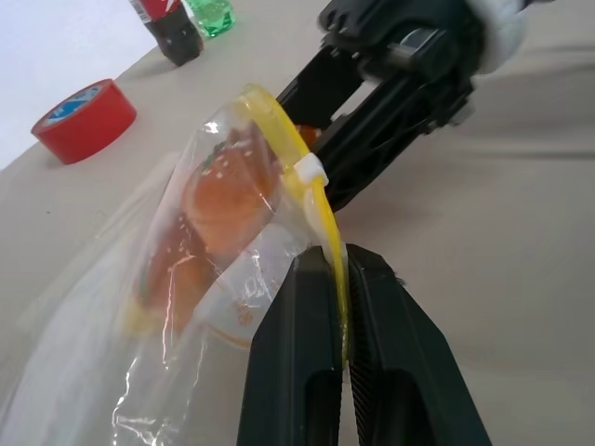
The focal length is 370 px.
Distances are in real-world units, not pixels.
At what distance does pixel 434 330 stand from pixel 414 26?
0.103 meters

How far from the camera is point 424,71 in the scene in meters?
0.119

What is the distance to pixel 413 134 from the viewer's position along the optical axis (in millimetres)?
137

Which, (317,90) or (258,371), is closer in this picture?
(258,371)

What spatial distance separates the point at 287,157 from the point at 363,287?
0.048 meters

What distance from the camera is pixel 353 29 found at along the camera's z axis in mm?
127

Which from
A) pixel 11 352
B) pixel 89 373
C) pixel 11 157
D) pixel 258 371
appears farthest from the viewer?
pixel 11 157

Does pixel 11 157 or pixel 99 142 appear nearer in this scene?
pixel 99 142

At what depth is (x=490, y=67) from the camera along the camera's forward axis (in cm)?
13.6

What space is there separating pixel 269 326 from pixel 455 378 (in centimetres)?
3.3

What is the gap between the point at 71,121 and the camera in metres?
0.410

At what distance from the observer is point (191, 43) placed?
0.524m

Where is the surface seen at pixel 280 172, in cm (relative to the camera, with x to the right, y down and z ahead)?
(-0.5, -1.5, 10.8)

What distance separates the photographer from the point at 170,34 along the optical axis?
50.5 centimetres

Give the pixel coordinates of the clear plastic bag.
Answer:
(176,280)

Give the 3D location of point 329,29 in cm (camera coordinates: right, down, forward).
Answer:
(1.3, -8.0, 14.8)

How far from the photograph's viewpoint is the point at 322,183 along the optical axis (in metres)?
0.098

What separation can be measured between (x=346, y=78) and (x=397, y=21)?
0.185 ft
